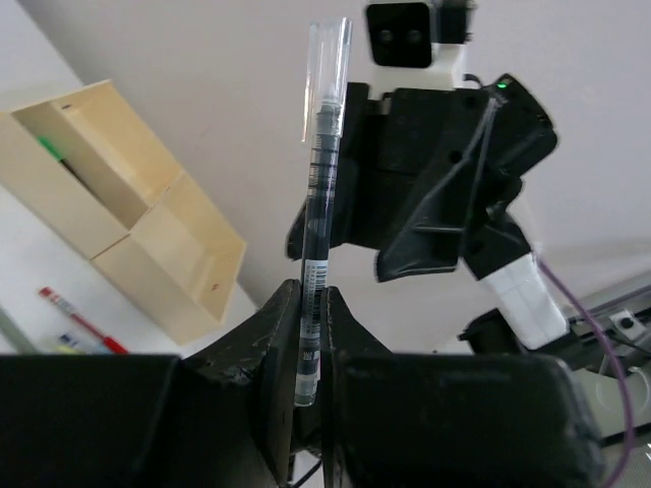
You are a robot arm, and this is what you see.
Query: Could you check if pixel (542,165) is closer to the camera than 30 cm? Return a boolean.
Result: false
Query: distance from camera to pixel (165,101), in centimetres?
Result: about 71.0 cm
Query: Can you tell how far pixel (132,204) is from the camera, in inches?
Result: about 20.5 in
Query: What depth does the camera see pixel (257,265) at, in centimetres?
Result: about 83.6 cm
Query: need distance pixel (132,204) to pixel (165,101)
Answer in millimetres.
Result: about 281 mm
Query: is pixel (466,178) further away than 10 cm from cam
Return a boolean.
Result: true
